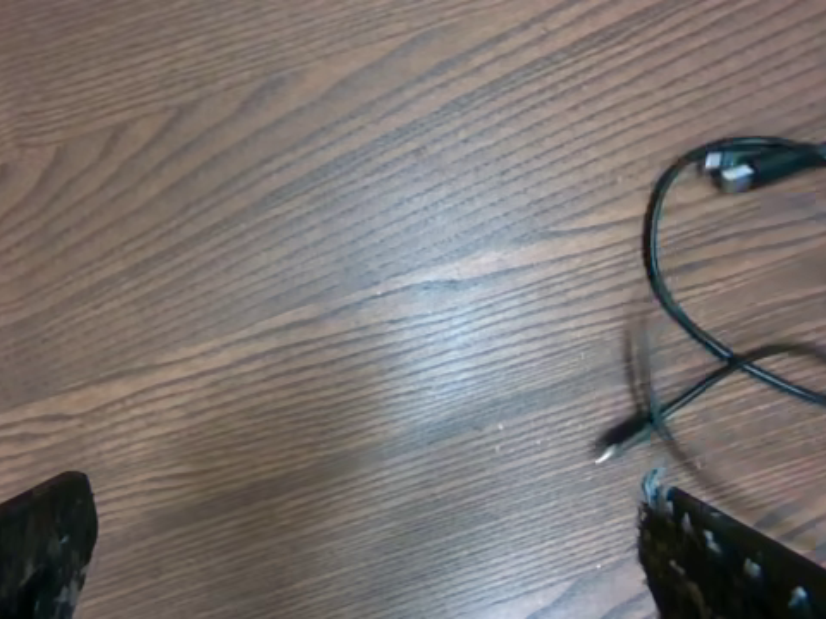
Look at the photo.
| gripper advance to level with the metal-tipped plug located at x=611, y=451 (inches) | 5.6 |
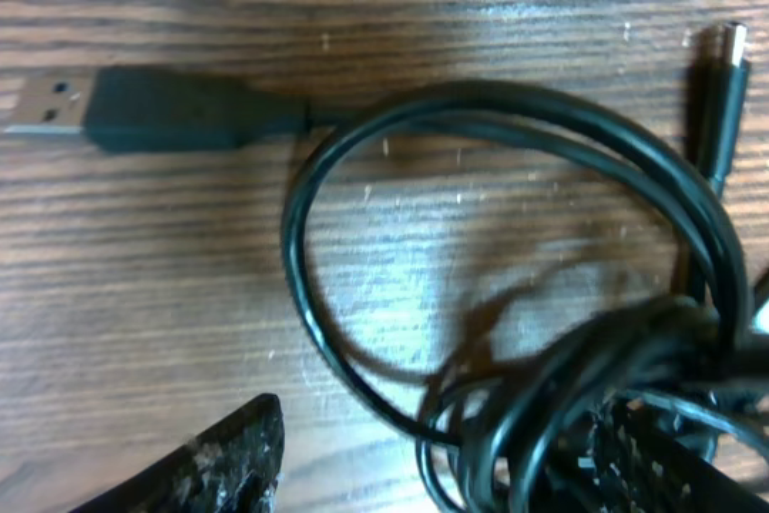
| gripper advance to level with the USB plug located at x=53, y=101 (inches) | 0.8 |
